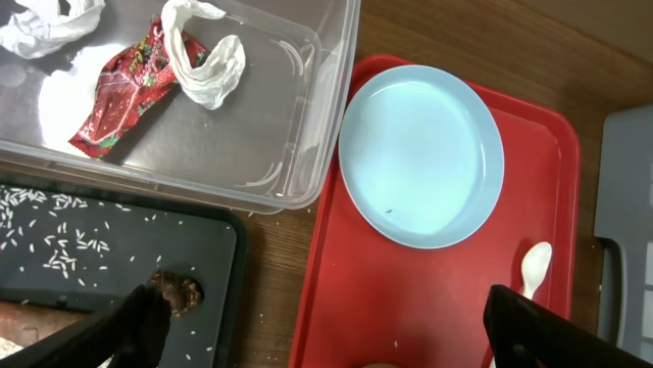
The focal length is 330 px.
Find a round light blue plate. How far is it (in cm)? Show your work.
Position in the image: (420, 152)
Opposite edges: (421, 66), (421, 247)
Apparent span = 247 - 66 = 181 px
Actual span: about 18.5 cm
Distance = focal length * actual span / apparent span = 330 * 18.5 / 181 = 33.7 cm
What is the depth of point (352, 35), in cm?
24.0
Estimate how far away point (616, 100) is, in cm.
43.7
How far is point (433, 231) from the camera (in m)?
0.341
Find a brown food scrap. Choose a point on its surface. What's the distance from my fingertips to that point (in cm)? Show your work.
Where the fingertips would meet: pixel (323, 302), depth: about 9.5 cm
Brown food scrap: pixel (180, 287), depth: about 26.6 cm
Ahead = object depth - fingertip depth = 26.6 - 9.5 = 17.1 cm
Right of the fingertips: about -11.8 cm
Down from the fingertips: about 4.9 cm
Total distance = sqrt(ahead^2 + right^2 + down^2) = sqrt(17.1^2 + (-11.8)^2 + 4.9^2) = 21.3 cm
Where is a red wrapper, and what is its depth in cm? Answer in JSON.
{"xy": [137, 80], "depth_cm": 27.2}
